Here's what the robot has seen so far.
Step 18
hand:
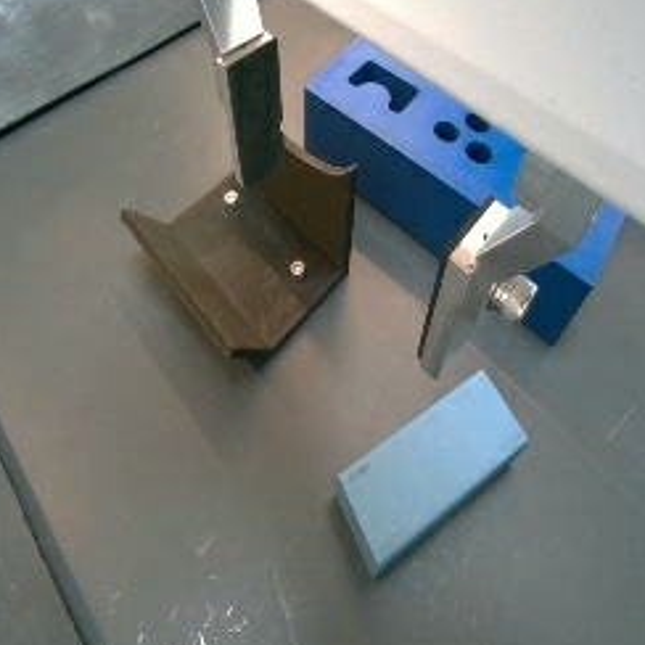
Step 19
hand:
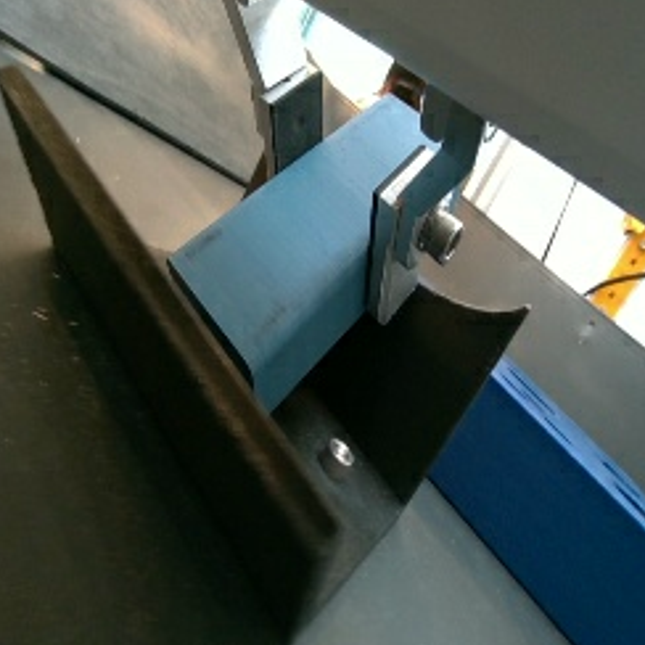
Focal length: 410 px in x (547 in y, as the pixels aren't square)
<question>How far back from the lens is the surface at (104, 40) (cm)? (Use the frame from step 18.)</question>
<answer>40.0 centimetres</answer>
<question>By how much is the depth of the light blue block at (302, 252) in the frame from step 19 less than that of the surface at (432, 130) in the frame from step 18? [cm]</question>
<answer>18.3 centimetres</answer>
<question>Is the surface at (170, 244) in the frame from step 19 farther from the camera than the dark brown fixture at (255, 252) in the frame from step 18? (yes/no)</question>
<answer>No</answer>
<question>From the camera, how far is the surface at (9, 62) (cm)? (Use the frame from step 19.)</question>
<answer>23.0 centimetres</answer>
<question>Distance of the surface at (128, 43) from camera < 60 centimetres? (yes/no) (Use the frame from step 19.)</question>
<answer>Yes</answer>
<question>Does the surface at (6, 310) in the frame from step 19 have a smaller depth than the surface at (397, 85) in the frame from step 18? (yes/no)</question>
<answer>Yes</answer>
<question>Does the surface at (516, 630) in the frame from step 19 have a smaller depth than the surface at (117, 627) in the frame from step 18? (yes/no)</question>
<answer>Yes</answer>
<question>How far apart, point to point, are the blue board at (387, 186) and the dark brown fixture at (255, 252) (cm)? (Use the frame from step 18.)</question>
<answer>10.6 centimetres</answer>
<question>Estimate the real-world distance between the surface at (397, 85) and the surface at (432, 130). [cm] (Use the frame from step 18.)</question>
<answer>5.5 centimetres</answer>
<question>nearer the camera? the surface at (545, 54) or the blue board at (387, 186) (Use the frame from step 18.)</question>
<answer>The surface at (545, 54)</answer>
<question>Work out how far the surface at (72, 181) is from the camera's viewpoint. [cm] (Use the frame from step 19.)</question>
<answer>8.5 centimetres</answer>
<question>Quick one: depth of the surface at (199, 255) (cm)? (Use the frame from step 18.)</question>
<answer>30.1 centimetres</answer>
